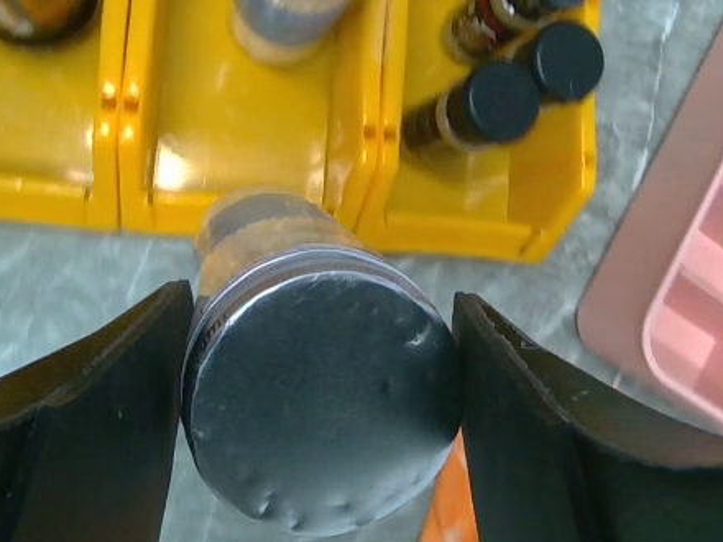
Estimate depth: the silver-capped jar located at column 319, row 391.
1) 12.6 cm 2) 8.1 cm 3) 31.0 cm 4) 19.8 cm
1)

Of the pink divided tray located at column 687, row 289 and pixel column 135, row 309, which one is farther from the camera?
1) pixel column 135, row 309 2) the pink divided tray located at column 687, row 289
2)

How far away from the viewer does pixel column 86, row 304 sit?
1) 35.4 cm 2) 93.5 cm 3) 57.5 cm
1)

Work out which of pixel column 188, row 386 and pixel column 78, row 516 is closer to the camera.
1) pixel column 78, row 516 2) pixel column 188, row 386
1)

